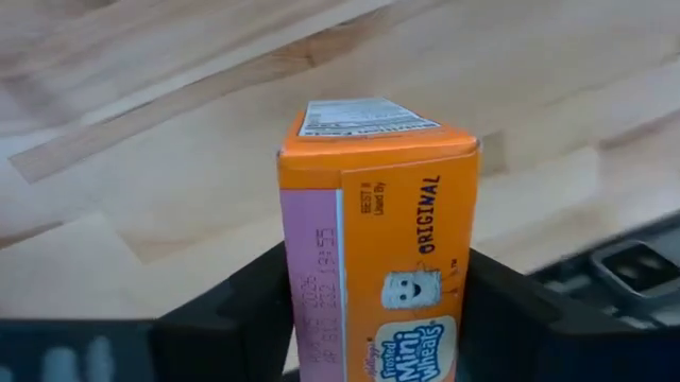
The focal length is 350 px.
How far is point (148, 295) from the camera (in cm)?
22.8
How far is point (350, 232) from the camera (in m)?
0.072
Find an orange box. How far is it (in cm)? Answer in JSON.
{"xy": [378, 255], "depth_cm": 7.4}
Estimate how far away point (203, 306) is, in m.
0.061
